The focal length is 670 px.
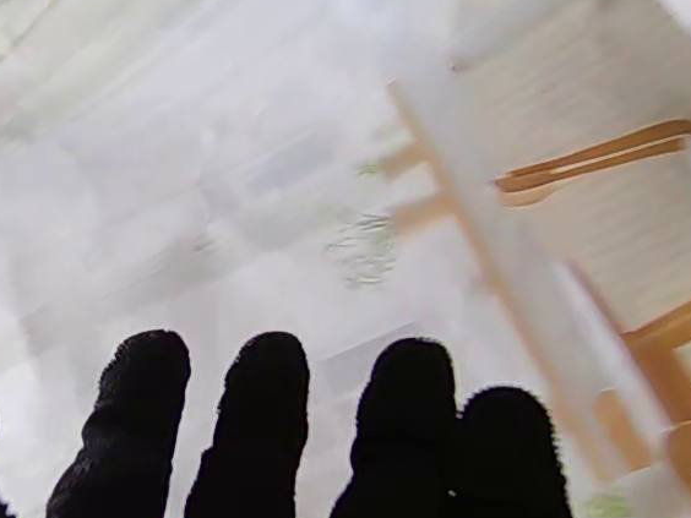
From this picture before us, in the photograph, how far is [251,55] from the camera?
721mm

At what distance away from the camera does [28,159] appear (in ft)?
2.44

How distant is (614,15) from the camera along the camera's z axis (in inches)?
25.74

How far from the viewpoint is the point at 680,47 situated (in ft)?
2.09

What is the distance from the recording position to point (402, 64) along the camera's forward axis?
69.7 cm

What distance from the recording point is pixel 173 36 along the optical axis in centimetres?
74.4

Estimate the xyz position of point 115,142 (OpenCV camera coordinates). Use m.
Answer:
(-0.258, -0.132, 0.731)

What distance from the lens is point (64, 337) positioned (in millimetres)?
660

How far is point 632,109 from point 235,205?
35.3cm

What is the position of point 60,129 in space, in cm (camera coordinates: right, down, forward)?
(-33.4, -15.5, 75.1)

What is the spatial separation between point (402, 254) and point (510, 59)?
0.20 metres

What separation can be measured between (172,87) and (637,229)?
0.47m

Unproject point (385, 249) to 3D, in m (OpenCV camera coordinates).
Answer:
(0.032, -0.008, 0.656)

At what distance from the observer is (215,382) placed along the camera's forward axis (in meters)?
0.62

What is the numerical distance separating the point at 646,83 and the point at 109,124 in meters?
0.52

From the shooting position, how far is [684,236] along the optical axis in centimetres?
60.9

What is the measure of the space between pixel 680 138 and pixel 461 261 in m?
0.19

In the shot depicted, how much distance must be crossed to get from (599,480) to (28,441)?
1.690 feet
